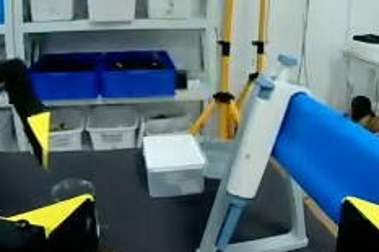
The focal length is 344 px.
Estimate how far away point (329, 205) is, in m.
0.231
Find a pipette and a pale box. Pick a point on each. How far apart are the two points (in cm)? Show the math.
Pipette: pixel (249, 142), depth ≈ 31.6 cm
Pale box: pixel (176, 165), depth ≈ 58.6 cm
Difference across the image ≈ 13.7 cm
Depth difference = 58.6 - 31.6 = 27.0 cm
Straight-line distance = √(difference across the image² + depth difference²) = √(13.7² + 27.0²) = 30.3 cm
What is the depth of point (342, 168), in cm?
23.1
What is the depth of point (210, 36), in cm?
240.6
